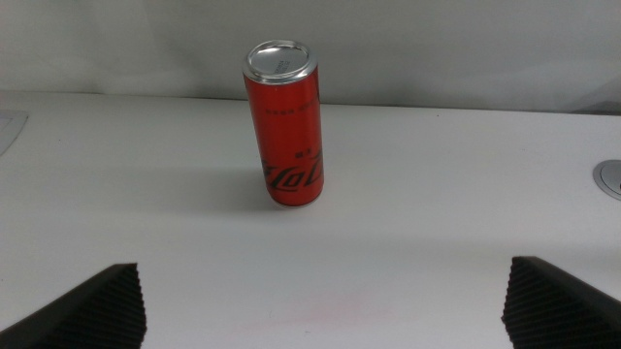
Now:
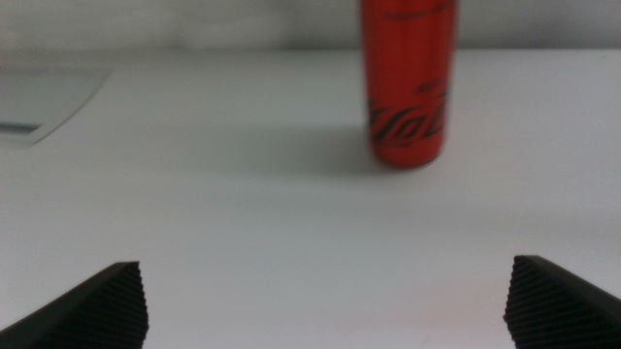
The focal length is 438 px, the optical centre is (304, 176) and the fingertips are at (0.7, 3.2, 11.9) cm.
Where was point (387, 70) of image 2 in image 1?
[273, 143]
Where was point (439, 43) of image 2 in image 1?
[307, 127]
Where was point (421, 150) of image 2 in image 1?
[304, 194]
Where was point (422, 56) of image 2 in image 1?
[297, 136]
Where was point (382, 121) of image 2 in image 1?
[274, 175]
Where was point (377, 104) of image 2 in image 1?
[269, 163]
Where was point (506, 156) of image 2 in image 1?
[366, 196]
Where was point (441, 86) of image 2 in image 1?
[312, 152]
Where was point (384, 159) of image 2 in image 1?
[278, 201]
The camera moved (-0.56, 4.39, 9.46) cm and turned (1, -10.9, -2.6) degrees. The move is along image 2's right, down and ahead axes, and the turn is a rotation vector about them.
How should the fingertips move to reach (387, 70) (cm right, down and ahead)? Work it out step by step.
Match in image 1: (273, 143)
Lens distortion: small
Without the rotation = (273, 143) rotated by (-1, 10.9, 2.6) degrees = (358, 151)
Parallax in y = 151 − 70 = 81 px
Pixels from centre = 151 − 176 = -25 px
Depth = (focal length × move down − pixels from centre × move ahead) ÷ parallax = (438 × 4.39 − (-25) × 9.46) ÷ 81 = (1922.82 − (-236.5)) ÷ 81 = 2159.32 ÷ 81 = 26.7 cm
Right of the camera = (x − centre x) × depth ÷ focal length = (387 − 304) × 26.7 ÷ 438 = 5.1 cm
Down from the camera = (y − centre y) × depth ÷ focal length = (70 − 176) × 26.7 ÷ 438 = -6.5 cm
From the fingertips = (right, down, depth) − fingertips = (5.1, -6.5, 26.7) − (0.7, 3.2, 11.9) = (4.4, -9.7, 14.8) cm
If I closed now, would that point be between the fingertips? no
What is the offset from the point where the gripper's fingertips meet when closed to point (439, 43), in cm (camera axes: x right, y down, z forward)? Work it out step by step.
Match in image 1: (307, 127)
Lens distortion: small
Without the rotation = (307, 127) rotated by (-1, 10.9, 2.6) degrees = (393, 136)
Parallax in y = 136 − 43 = 93 px
Pixels from centre = 136 − 176 = -40 px
Depth = (focal length × move down − pixels from centre × move ahead) ÷ parallax = (438 × 4.39 − (-40) × 9.46) ÷ 93 = (1922.82 − (-378.4)) ÷ 93 = 2301.22 ÷ 93 = 24.7 cm
Right of the camera = (x − centre x) × depth ÷ focal length = (439 − 304) × 24.7 ÷ 438 = 7.6 cm
Down from the camera = (y − centre y) × depth ÷ focal length = (43 − 176) × 24.7 ÷ 438 = -7.5 cm
From the fingertips = (right, down, depth) − fingertips = (7.6, -7.5, 24.7) − (0.7, 3.2, 11.9) = (6.9, -10.7, 12.8) cm
If I closed now, would that point be between the fingertips? no
